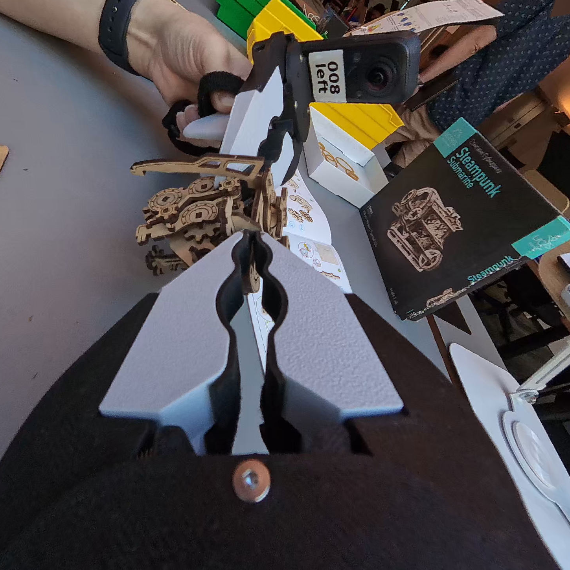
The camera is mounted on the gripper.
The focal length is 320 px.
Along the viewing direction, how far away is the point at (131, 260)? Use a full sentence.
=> Seen from the camera, the point at (131, 260) lies at a depth of 19.7 centimetres.
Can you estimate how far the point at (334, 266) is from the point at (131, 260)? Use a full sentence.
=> From the point at (131, 260) to the point at (334, 266) it is 21.5 centimetres.
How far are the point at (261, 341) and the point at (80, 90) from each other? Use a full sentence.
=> The point at (80, 90) lies at a distance from the point at (261, 341) of about 26.5 centimetres.
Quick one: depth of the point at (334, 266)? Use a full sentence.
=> In this image, the depth of the point at (334, 266) is roughly 34.9 centimetres.
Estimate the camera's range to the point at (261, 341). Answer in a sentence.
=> The camera's distance to the point at (261, 341) comes out to 23.2 centimetres.
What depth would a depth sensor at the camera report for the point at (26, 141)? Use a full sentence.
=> From the look of it, the point at (26, 141) is 19.0 centimetres from the camera.
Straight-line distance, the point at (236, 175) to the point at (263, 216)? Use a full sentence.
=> distance from the point at (236, 175) to the point at (263, 216) is roughly 2.5 centimetres
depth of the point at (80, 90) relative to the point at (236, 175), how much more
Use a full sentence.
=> The distance from the camera to the point at (80, 90) exceeds that to the point at (236, 175) by 9.7 centimetres.
